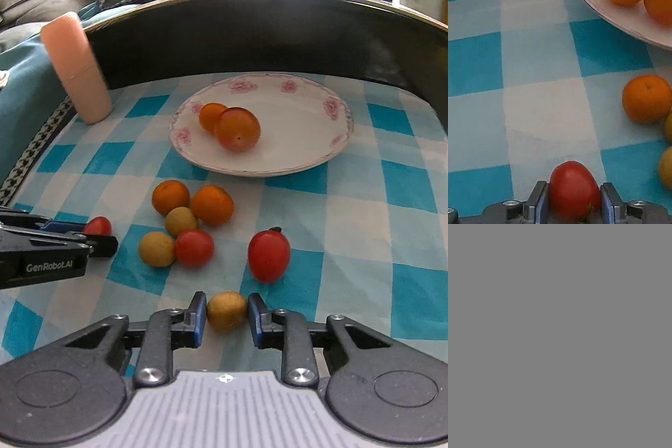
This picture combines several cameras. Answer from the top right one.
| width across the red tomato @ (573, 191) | 2.9 cm |
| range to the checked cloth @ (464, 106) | 20.1 cm |
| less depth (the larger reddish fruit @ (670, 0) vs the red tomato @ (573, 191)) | The red tomato |
